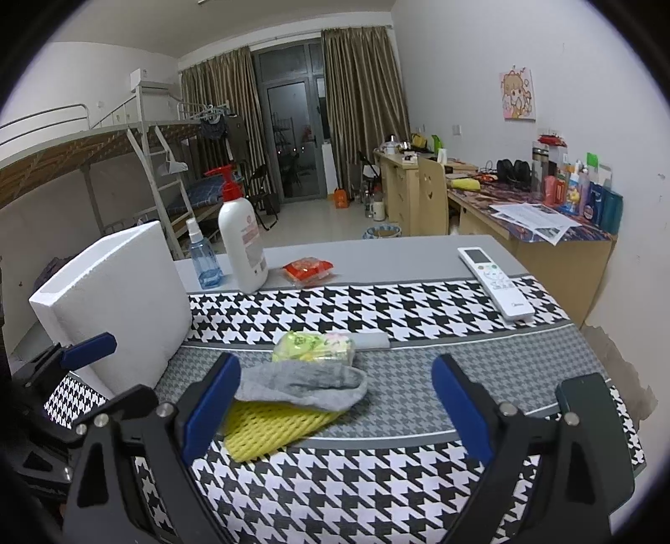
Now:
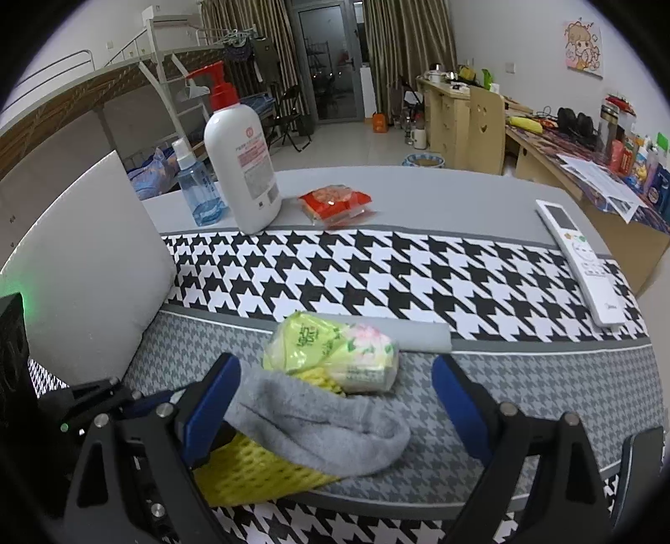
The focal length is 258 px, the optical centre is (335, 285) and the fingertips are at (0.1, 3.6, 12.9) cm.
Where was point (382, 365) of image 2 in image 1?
[345, 349]
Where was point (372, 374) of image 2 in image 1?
[339, 354]
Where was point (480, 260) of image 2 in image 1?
[410, 296]
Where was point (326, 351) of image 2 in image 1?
[311, 346]
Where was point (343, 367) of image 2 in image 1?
[322, 353]
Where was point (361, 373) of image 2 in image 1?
[333, 355]
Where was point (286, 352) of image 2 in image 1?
[288, 348]
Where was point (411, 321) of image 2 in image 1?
[362, 333]
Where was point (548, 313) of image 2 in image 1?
[463, 319]
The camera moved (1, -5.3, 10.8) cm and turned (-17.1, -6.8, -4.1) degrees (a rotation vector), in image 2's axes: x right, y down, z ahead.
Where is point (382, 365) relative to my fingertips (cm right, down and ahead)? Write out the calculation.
Match in image 1: (345, 349)
Lens distortion: small
With the camera's turn undone = (345, 349) rotated by (17.1, 6.8, 4.1) degrees = (374, 273)
Shift in y = 273 - 365 = -92 px
Pixels from centre = 273 - 285 = -12 px
Depth = (focal length × move down - pixels from centre × move ahead) / shift = (258 × (-5.3) - (-12) × 10.8) / (-92) = (-1367.4 - (-129.6)) / (-92) = -1237.8 / (-92) = 13.5 cm
Right of the camera ≈ 2.6 cm
Down from the camera ≈ 4.4 cm
From the fingertips = (right, down, depth) - fingertips = (2.6, 4.4, 13.5) - (0.1, 3.6, 12.9) = (2.5, 0.8, 0.6) cm
Would closing now pinch that exact spot? maybe
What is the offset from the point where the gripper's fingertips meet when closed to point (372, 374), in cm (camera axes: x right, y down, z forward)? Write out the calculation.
Match in image 1: (339, 354)
Lens distortion: small
With the camera's turn undone = (339, 354) rotated by (17.1, 6.8, 4.1) degrees = (367, 277)
Shift in y = 277 - 374 = -97 px
Pixels from centre = 277 - 285 = -8 px
Depth = (focal length × move down - pixels from centre × move ahead) / shift = (258 × (-5.3) - (-8) × 10.8) / (-97) = (-1367.4 - (-86.4)) / (-97) = -1281 / (-97) = 13.2 cm
Right of the camera ≈ 2.0 cm
Down from the camera ≈ 4.8 cm
From the fingertips = (right, down, depth) - fingertips = (2.0, 4.8, 13.2) - (0.1, 3.6, 12.9) = (1.9, 1.2, 0.3) cm
Would closing now pinch that exact spot? maybe
